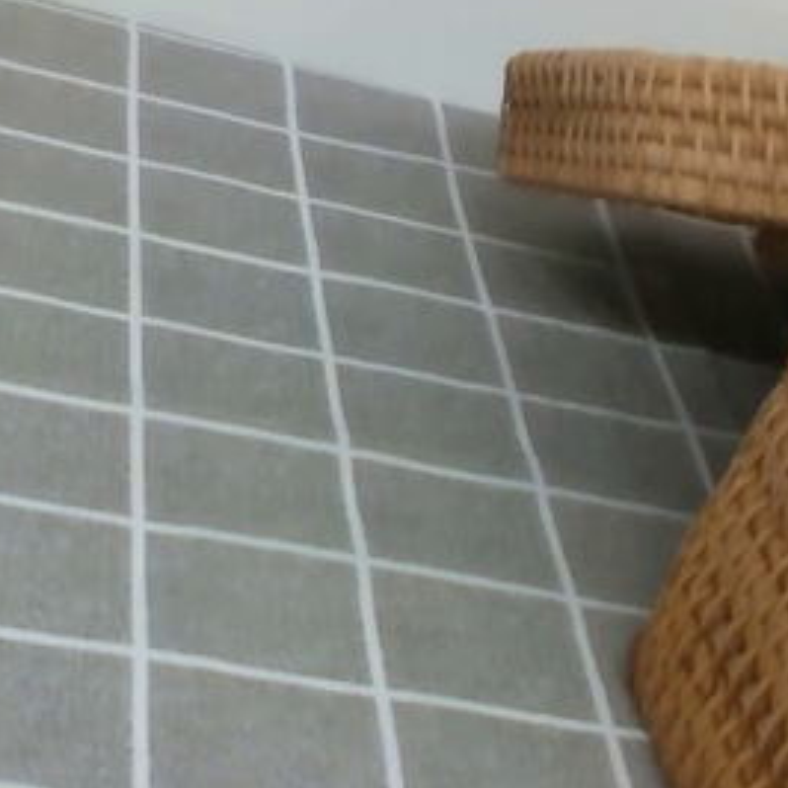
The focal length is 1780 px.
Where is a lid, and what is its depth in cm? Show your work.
Location: (730, 125)
Edges: (745, 222), (769, 64)
Apparent size = √((769 − 745)² + (222 − 64)²) = 160 px
Real size ≈ 4.6 cm
Distance from the camera = focal length × real size ÷ apparent size = 1780 × 4.6 ÷ 160 = 51.2 cm
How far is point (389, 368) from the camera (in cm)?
57.0
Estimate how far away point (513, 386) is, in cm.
58.5
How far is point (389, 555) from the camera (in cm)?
49.4
